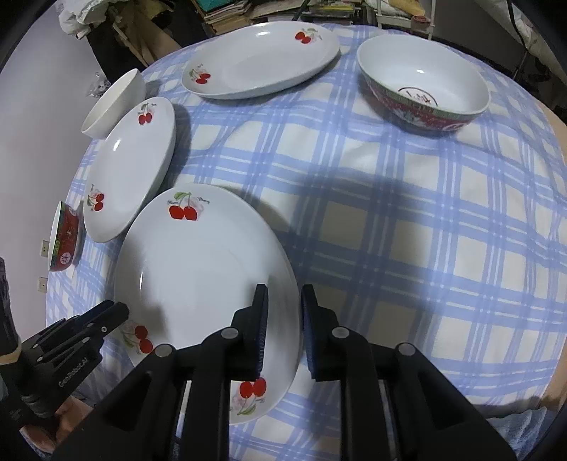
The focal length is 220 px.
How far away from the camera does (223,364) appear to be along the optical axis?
2.52 inches

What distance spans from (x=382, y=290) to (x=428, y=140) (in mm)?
125

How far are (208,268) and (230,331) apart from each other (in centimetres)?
8.5

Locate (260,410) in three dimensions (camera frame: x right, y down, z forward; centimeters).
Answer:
(-1.5, 11.9, 11.3)

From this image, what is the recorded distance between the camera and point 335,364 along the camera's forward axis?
0.227 feet

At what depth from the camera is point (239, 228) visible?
0.472ft

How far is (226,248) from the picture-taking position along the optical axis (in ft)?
0.506

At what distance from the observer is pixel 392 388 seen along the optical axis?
0.190ft

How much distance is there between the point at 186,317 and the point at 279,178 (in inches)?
5.32

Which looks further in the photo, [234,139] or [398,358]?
[234,139]

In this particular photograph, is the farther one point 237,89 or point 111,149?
point 111,149

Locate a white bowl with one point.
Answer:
[113, 103]

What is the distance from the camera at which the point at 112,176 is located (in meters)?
0.232

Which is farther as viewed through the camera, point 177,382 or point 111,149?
point 111,149

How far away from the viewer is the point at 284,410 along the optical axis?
126mm

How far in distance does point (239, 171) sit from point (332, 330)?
0.459ft

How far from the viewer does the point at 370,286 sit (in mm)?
132

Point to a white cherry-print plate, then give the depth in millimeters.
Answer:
[201, 262], 161 millimeters

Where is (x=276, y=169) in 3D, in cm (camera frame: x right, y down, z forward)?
(-0.5, -5.1, 16.4)
